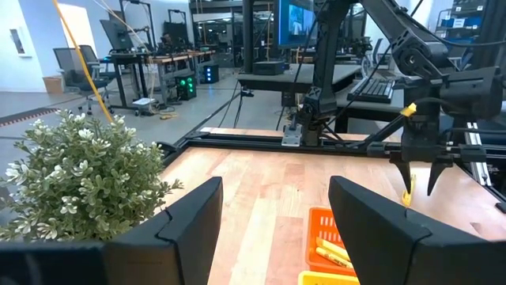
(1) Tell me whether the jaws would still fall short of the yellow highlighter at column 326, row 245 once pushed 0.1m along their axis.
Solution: Yes
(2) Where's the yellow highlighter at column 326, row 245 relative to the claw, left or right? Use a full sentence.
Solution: Relative to the end effector, the yellow highlighter at column 326, row 245 falls on the right.
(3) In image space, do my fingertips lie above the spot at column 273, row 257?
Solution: Yes.
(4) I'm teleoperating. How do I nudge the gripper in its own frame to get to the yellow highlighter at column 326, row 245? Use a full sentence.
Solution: The hand-frame displacement from the fingertips to the yellow highlighter at column 326, row 245 is 0.094m right, 0.212m down and 0.207m forward.
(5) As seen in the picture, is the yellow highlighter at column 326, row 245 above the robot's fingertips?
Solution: No.
